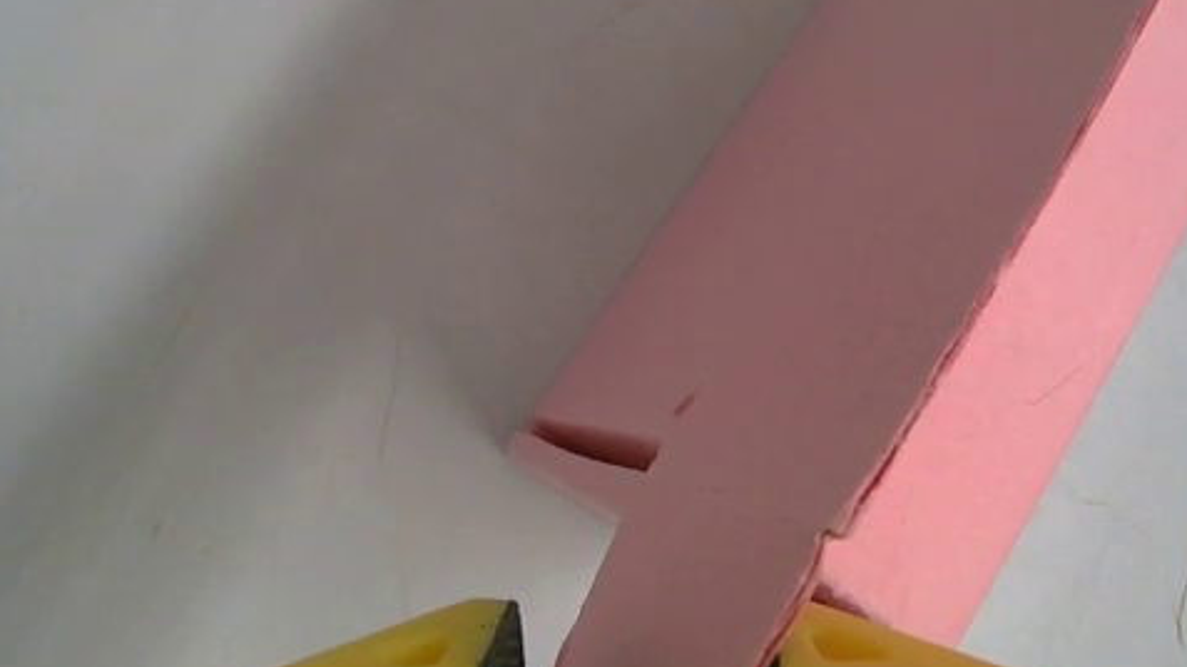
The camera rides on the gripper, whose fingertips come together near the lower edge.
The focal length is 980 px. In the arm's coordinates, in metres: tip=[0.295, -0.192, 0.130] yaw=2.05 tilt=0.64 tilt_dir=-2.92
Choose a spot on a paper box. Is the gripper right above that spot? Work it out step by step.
Paper box: pixel (939, 187)
Where the gripper would land: (632, 648)
Gap right in the image ≈ 0.035 m
Gap up in the image ≈ 0.046 m
Image right, in the arm's axes = (cos(yaw), sin(yaw)) = (cos(2.05), sin(2.05)) = (-0.461, 0.887)
Image up, in the arm's axes = (-sin(yaw), cos(yaw)) = (-0.887, -0.461)
Move = gap right × image right + gap up × image up = 0.035 × (-0.461, 0.887) + 0.046 × (-0.887, -0.461) = (-0.057, 0.010) m
New position = tip + move = (0.295, -0.192) + (-0.057, 0.010) = (0.238, -0.182) m
Distance to move = √((-0.057)² + 0.010²) = 0.058 m
Lined up (within 0.02 m)? 0.058 ≥ 0.02, so no
